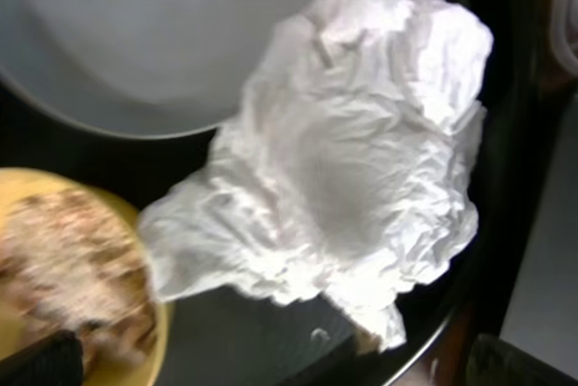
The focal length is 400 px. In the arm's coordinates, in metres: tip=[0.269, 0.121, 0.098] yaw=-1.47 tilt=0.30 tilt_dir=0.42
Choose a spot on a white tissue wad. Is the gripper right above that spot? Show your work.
White tissue wad: pixel (323, 211)
Where the gripper would land: (293, 246)
Gap right in the picture ≈ 0.014 m
Gap up in the picture ≈ 0.025 m
Picture right, in the arm's axes = (cos(yaw), sin(yaw)) = (cos(-1.47), sin(-1.47)) = (0.101, -0.995)
Picture up, in the arm's axes = (-sin(yaw), cos(yaw)) = (0.995, 0.101)
Move = gap right × picture right + gap up × picture up = 0.014 × (0.101, -0.995) + 0.025 × (0.995, 0.101) = (0.026, -0.011) m
Target = tip + move = (0.269, 0.121) + (0.026, -0.011) = (0.295, 0.110) m
Length of the move = √(0.026² + (-0.011)²) = 0.028 m
Lined up (within 0.02 m)? 0.028 ≥ 0.02, so no
